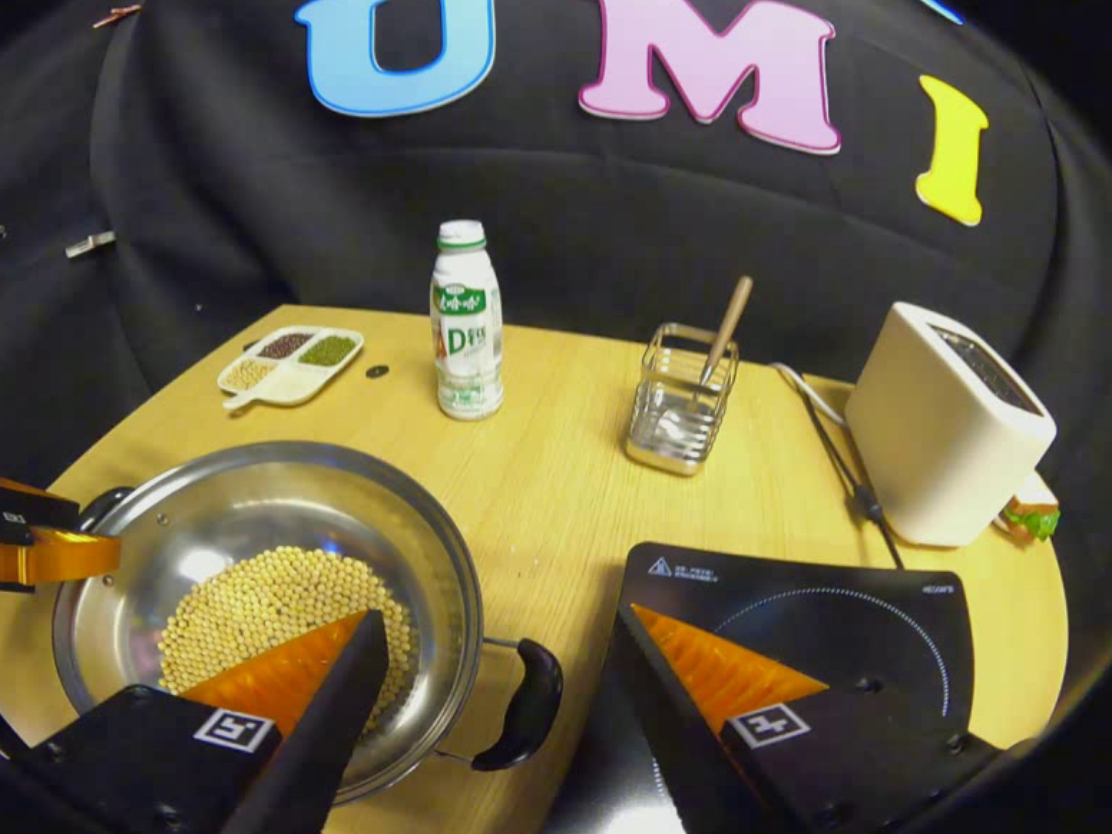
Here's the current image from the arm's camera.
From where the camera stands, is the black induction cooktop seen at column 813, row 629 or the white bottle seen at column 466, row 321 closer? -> That would be the black induction cooktop.
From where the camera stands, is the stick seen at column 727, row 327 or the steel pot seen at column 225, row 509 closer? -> That would be the steel pot.
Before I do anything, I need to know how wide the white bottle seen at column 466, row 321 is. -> 2.5 inches or so.
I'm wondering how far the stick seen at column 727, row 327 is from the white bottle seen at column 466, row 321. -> It comes to 9.5 inches.
